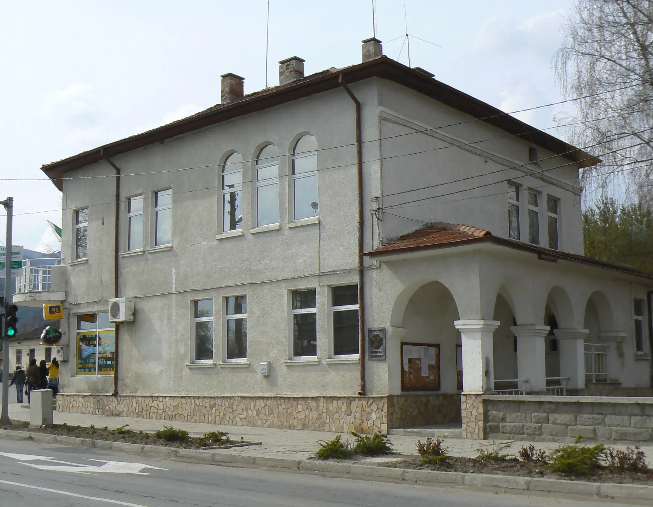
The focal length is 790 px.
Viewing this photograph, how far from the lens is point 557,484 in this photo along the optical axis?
9.84 m

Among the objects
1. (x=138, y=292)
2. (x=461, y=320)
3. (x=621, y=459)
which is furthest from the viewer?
(x=138, y=292)

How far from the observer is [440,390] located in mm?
17703

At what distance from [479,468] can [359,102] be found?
30.0 feet

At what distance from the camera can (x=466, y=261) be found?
612 inches

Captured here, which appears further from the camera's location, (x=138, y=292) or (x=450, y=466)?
(x=138, y=292)

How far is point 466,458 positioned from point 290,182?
902cm

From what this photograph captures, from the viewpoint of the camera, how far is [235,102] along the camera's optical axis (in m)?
20.0

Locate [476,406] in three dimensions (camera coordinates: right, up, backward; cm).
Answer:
(284, -290, -1491)

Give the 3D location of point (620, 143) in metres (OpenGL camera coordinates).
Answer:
(6.94, 2.59, -18.56)

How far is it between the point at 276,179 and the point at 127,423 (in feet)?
24.0

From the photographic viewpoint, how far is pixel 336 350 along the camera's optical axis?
1753 centimetres

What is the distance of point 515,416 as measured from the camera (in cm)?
1438

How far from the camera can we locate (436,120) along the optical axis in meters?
19.0

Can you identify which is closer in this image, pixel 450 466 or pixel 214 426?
pixel 450 466

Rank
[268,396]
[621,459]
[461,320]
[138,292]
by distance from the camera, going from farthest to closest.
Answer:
[138,292] → [268,396] → [461,320] → [621,459]

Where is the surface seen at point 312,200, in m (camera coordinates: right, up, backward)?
(-0.32, 1.24, -18.31)

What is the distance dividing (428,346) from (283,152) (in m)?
5.73

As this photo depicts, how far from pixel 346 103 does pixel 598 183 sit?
6.36 meters

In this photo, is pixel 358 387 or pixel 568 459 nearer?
pixel 568 459

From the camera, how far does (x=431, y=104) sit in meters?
18.9

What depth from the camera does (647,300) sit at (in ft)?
76.3

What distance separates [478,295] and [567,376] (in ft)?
15.7
